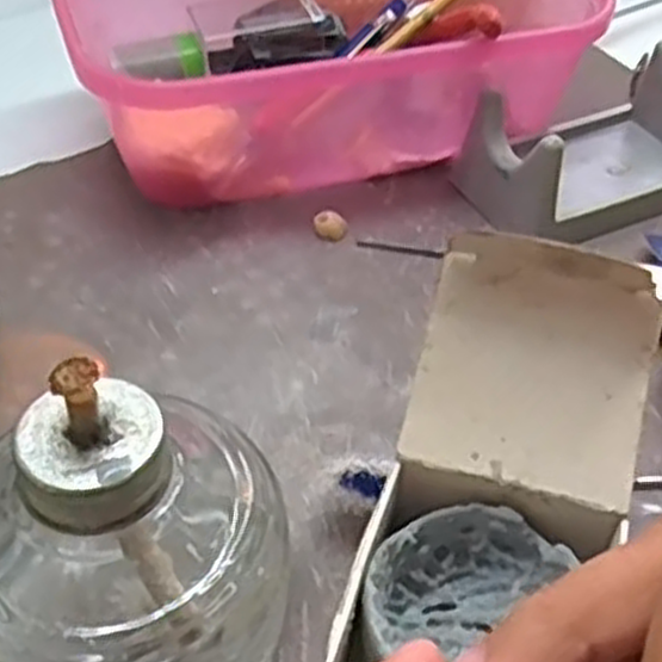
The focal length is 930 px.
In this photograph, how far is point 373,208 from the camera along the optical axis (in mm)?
345

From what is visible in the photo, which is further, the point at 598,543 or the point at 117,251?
the point at 117,251

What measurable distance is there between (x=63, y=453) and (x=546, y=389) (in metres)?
0.110

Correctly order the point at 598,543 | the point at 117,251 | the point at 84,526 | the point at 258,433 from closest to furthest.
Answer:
1. the point at 84,526
2. the point at 598,543
3. the point at 258,433
4. the point at 117,251

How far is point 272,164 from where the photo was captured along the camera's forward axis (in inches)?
13.64

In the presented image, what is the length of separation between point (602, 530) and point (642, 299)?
0.175 ft

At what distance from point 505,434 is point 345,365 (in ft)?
0.262

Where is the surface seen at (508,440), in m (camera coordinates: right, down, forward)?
(0.041, 0.025, 0.218)

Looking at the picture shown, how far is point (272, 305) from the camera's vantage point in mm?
306

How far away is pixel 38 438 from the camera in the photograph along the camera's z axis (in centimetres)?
18.0

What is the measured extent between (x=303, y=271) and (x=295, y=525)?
100 millimetres

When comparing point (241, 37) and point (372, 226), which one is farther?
point (241, 37)

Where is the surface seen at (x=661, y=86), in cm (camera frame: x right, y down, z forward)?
(12.9, -9.5, 36.0)

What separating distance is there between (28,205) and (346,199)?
0.117 meters

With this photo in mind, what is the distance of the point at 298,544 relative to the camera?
0.795 feet

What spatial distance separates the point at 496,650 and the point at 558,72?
0.829 ft

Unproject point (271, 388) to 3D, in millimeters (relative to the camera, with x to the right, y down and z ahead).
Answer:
(-18, 17, 281)

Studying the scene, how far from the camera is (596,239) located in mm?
332

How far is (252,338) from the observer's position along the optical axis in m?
0.295

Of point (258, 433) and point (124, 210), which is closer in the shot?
point (258, 433)

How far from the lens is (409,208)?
346 millimetres

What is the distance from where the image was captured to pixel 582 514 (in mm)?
212

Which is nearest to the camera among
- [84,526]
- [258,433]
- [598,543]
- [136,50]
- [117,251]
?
[84,526]
